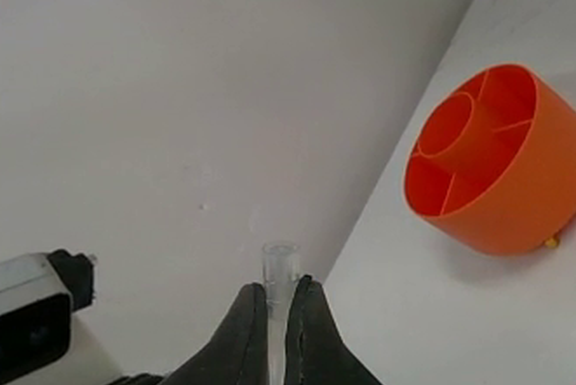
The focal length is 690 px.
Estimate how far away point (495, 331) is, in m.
0.570
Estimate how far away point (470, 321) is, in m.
0.600
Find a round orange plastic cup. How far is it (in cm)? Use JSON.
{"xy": [503, 161], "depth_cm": 54.8}
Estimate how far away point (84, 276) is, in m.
0.259
